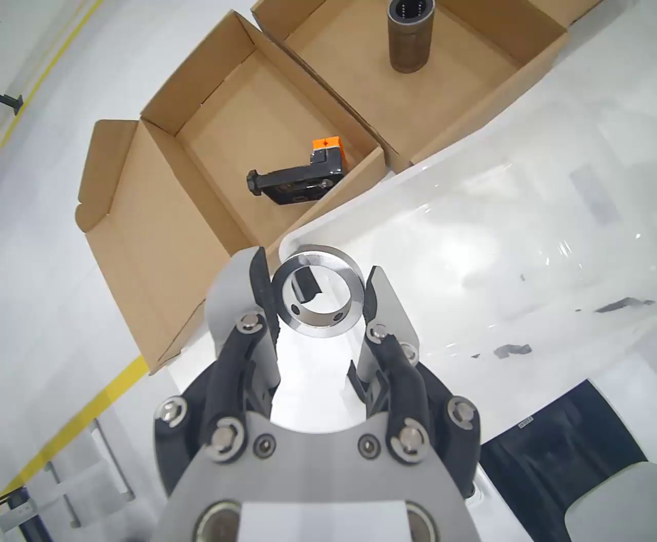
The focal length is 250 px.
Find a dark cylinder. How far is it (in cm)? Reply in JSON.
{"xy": [408, 36], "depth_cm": 26.1}
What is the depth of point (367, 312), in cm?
11.0
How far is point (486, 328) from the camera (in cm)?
28.1
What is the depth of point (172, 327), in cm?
39.7
